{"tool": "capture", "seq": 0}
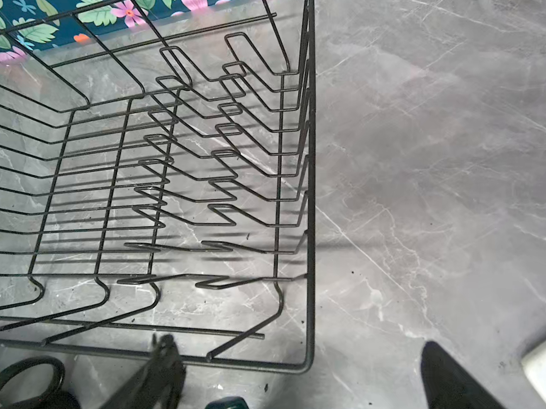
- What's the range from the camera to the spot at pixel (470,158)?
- The spot at pixel (470,158) has a depth from the camera of 10.1 inches.
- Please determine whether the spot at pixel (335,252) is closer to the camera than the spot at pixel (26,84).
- yes
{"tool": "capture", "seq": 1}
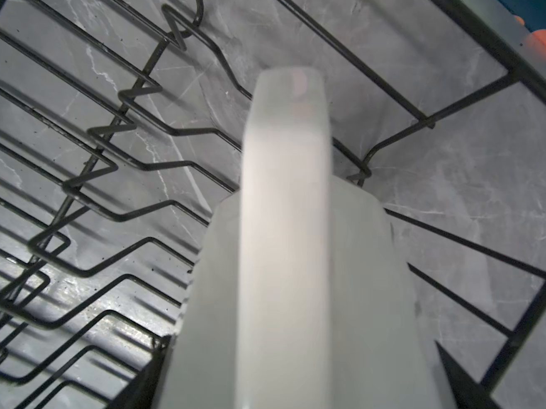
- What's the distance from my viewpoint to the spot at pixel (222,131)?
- The spot at pixel (222,131) lies at roughly 7.7 inches from the camera.
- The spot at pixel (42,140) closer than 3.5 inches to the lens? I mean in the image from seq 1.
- no
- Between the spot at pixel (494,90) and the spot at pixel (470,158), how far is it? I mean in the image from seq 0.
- The distance from the spot at pixel (470,158) to the spot at pixel (494,90) is 3.0 inches.
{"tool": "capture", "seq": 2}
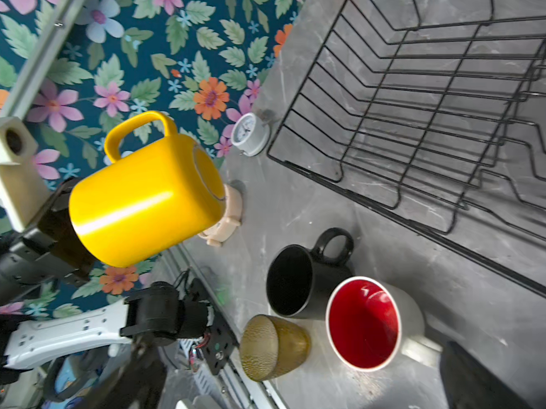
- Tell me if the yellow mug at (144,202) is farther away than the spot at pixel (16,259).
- no
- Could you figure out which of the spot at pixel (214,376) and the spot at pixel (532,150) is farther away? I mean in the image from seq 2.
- Of the spot at pixel (214,376) and the spot at pixel (532,150), the more remote from the camera is the spot at pixel (214,376).
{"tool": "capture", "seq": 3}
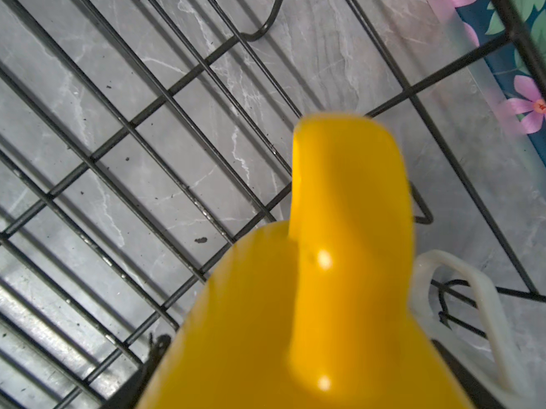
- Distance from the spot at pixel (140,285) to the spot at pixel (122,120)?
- A straight line from the spot at pixel (122,120) to the spot at pixel (140,285) would be 3.6 inches long.
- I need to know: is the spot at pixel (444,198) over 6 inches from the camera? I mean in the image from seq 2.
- yes
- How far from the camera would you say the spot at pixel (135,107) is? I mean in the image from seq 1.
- The spot at pixel (135,107) sits 7.4 inches from the camera.
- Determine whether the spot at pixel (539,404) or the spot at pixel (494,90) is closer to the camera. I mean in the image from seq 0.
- In the depth comparison of the spot at pixel (539,404) and the spot at pixel (494,90), the closer one is the spot at pixel (539,404).
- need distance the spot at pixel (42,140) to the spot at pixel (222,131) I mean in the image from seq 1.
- The segment joining the spot at pixel (42,140) and the spot at pixel (222,131) has a length of 4.4 inches.
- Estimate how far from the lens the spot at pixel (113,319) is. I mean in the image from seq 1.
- The spot at pixel (113,319) has a depth from the camera of 8.2 inches.
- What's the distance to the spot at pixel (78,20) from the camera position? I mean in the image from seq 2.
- Seen from the camera, the spot at pixel (78,20) lies at a depth of 22.6 inches.
